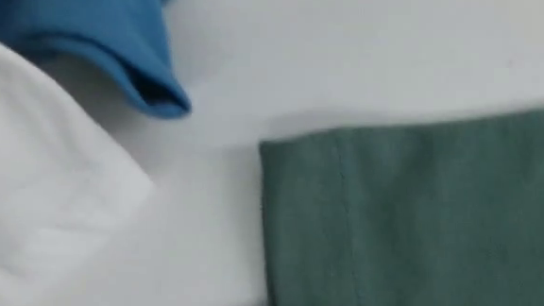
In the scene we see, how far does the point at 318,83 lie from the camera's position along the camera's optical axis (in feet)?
0.786

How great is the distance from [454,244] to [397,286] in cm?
1.9

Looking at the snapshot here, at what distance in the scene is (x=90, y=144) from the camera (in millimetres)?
219

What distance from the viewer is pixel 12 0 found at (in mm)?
223

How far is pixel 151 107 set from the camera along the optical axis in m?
0.233

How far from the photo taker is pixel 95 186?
22.6 centimetres

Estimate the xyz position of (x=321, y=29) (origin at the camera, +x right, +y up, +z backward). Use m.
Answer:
(0.014, 0.034, -0.242)

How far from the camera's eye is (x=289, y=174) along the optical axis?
0.780 feet

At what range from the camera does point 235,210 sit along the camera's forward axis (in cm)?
23.9

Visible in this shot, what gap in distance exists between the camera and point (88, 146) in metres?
0.219

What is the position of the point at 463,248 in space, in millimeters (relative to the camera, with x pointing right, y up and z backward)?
(50, -25, -225)

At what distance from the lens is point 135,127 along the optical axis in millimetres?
250

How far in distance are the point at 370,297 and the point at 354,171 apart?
34mm

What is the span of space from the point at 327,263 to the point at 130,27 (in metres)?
0.082

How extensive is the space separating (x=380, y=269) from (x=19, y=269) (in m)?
0.100

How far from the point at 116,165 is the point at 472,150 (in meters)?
0.094

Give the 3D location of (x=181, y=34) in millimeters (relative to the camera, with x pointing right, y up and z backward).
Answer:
(-26, 35, -252)
